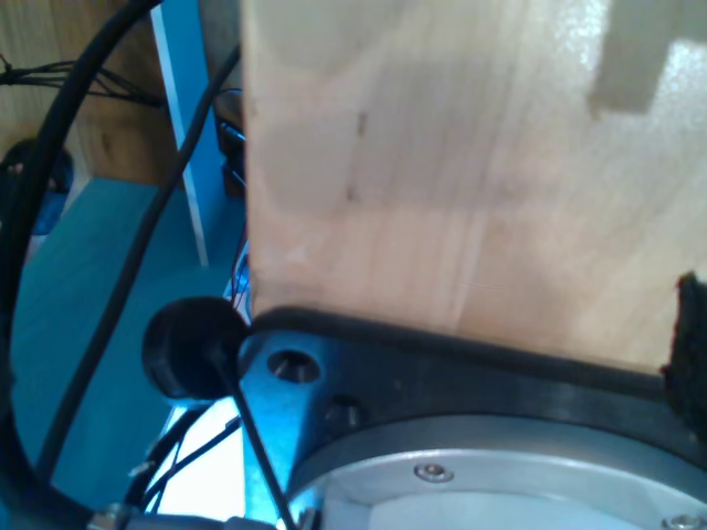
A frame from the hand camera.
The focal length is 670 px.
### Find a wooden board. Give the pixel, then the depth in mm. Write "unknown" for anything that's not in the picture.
(464, 166), 108 millimeters

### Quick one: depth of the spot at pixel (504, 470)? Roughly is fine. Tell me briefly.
I'd estimate 141 millimeters.

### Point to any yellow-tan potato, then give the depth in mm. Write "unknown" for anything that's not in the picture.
unknown

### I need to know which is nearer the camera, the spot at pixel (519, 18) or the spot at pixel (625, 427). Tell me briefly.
That's the spot at pixel (519, 18).

